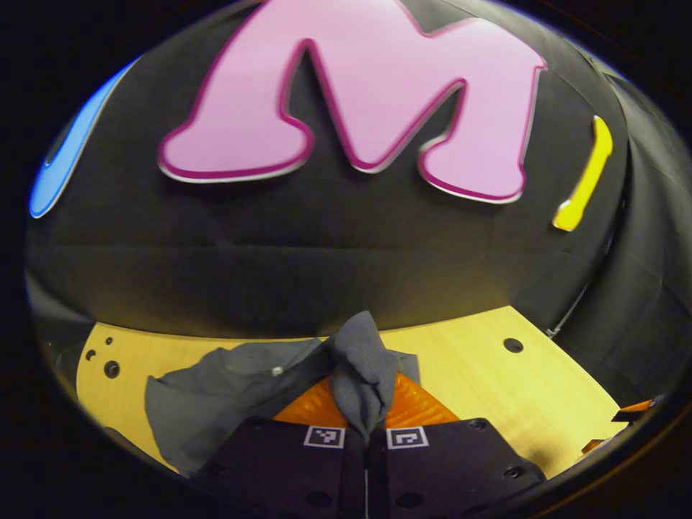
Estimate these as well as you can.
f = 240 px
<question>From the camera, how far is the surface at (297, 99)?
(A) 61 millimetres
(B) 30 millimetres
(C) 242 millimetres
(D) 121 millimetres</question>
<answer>(D) 121 millimetres</answer>
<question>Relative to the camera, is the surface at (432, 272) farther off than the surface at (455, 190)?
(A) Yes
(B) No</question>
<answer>(A) Yes</answer>
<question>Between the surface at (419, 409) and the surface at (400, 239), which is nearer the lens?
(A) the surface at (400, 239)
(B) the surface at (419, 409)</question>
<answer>(B) the surface at (419, 409)</answer>
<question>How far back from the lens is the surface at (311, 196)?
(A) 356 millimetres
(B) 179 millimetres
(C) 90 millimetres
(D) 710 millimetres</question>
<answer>(B) 179 millimetres</answer>
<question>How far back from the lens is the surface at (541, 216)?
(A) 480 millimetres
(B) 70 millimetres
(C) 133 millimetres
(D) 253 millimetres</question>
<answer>(D) 253 millimetres</answer>
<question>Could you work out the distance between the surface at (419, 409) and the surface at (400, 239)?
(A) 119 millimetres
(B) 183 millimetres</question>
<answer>(B) 183 millimetres</answer>
